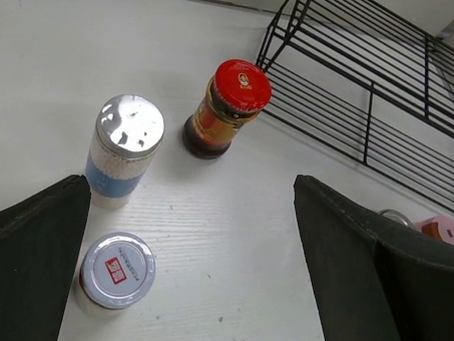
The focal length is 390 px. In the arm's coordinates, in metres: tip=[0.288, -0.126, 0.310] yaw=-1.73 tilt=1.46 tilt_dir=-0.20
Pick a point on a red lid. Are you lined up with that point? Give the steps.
Red lid: pixel (242, 83)
Spot straight below the gripper: (112, 289)
Offset right in the image ≈ 0.104 m
Offset up in the image ≈ 0.206 m
Image right, in the arm's axes = (cos(yaw), sin(yaw)) = (cos(-1.73), sin(-1.73)) = (-0.159, -0.987)
Image up, in the arm's axes = (-sin(yaw), cos(yaw)) = (0.987, -0.159)
Move = offset right × image right + offset up × image up = 0.104 × (-0.159, -0.987) + 0.206 × (0.987, -0.159) = (0.187, -0.135) m
Target = tip + move = (0.288, -0.126) + (0.187, -0.135) = (0.475, -0.261) m
Distance to move = √(0.187² + (-0.135)²) = 0.231 m
Lined up (within 0.02 m)? 0.231 ≥ 0.02, so no
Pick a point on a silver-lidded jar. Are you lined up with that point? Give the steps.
Silver-lidded jar: pixel (128, 129)
Spot straight below the gripper: (112, 289)
Offset right in the image ≈ -0.009 m, ignoring height (the point only appears right of the landing spot because of the viewpoint)
Offset up in the image ≈ 0.115 m
Image right, in the arm's axes = (cos(yaw), sin(yaw)) = (cos(-1.73), sin(-1.73)) = (-0.159, -0.987)
Image up, in the arm's axes = (-sin(yaw), cos(yaw)) = (0.987, -0.159)
Move = offset right × image right + offset up × image up = -0.009 × (-0.159, -0.987) + 0.115 × (0.987, -0.159) = (0.115, -0.009) m
Target = tip + move = (0.288, -0.126) + (0.115, -0.009) = (0.403, -0.135) m
Distance to move = √(0.115² + (-0.009)²) = 0.115 m
Lined up (within 0.02 m)? 0.115 ≥ 0.02, so no
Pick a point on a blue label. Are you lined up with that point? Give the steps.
Blue label: pixel (108, 187)
Spot straight below the gripper: (112, 289)
Offset right in the image ≈ -0.012 m
Offset up in the image ≈ 0.099 m
Image right, in the arm's axes = (cos(yaw), sin(yaw)) = (cos(-1.73), sin(-1.73)) = (-0.159, -0.987)
Image up, in the arm's axes = (-sin(yaw), cos(yaw)) = (0.987, -0.159)
Move = offset right × image right + offset up × image up = -0.012 × (-0.159, -0.987) + 0.099 × (0.987, -0.159) = (0.100, -0.004) m
Target = tip + move = (0.288, -0.126) + (0.100, -0.004) = (0.388, -0.130) m
Distance to move = √(0.100² + (-0.004)²) = 0.100 m
Lined up (within 0.02 m)? 0.100 ≥ 0.02, so no
